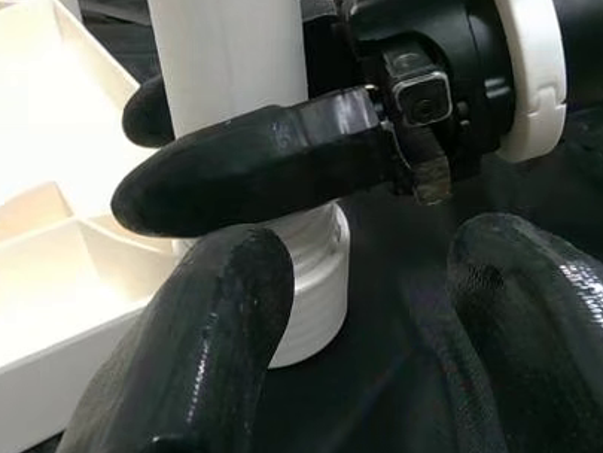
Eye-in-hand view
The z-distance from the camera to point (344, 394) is twenty-one centimetres.
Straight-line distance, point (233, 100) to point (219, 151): two centimetres.
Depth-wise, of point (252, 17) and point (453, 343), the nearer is point (252, 17).
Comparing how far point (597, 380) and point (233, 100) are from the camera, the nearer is point (597, 380).
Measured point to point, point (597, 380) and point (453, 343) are sixteen centimetres apart.
